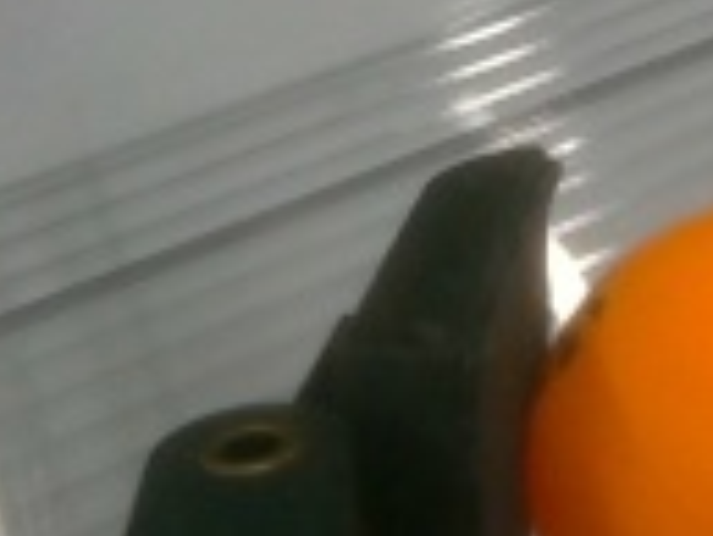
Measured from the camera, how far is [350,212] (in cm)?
18.0

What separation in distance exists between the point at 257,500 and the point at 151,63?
0.712 ft

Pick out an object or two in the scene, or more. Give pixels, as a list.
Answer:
- clear plastic bin (328, 52)

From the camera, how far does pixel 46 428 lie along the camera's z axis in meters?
0.20

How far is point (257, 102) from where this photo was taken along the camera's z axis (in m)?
0.29

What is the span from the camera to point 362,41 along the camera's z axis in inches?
11.39

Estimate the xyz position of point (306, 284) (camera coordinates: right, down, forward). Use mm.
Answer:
(-7, 2, 192)

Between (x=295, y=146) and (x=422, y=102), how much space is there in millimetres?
30

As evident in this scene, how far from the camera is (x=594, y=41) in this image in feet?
0.92

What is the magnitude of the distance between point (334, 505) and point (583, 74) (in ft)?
0.73

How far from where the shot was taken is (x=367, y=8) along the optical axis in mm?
282

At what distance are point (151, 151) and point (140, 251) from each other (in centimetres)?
2.7

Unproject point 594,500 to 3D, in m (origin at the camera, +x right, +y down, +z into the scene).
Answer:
(0.016, 0.016, 0.081)

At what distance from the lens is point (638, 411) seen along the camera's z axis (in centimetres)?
8.0

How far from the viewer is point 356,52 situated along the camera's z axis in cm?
29.1
